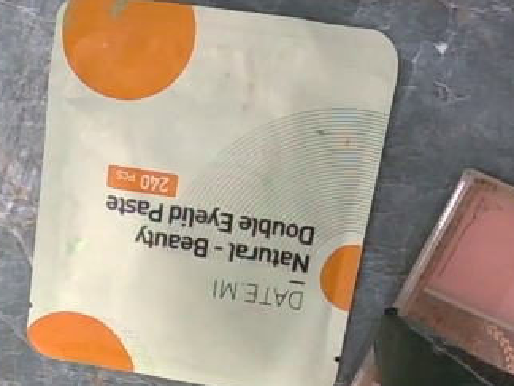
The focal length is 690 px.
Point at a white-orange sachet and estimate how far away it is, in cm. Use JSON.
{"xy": [218, 186], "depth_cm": 20.3}
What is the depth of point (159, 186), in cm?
20.5
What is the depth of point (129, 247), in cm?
21.1
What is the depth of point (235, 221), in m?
0.205
